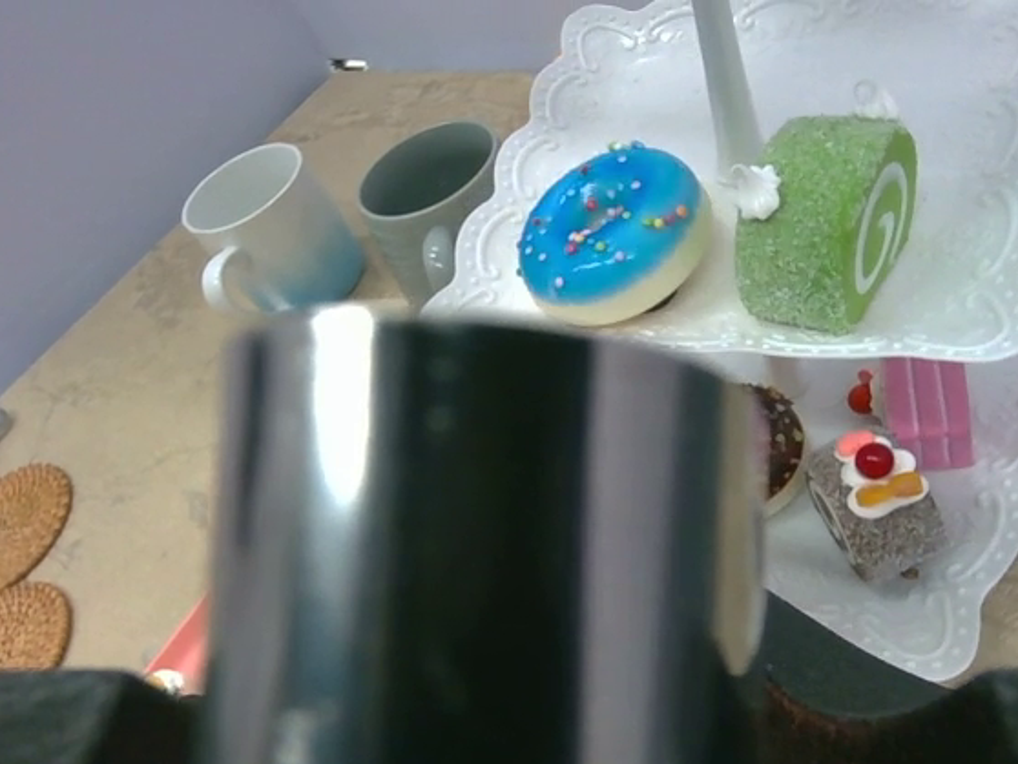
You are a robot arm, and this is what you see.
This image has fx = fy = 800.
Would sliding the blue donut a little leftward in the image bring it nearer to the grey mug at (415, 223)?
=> yes
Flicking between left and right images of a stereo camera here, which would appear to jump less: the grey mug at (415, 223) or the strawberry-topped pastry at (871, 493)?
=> the grey mug
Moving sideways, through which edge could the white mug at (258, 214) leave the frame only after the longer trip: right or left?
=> right
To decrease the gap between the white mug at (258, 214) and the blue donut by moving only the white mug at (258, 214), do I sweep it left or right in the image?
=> right
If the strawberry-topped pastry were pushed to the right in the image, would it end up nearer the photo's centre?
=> no
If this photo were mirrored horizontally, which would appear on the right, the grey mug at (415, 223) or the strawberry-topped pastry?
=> the grey mug
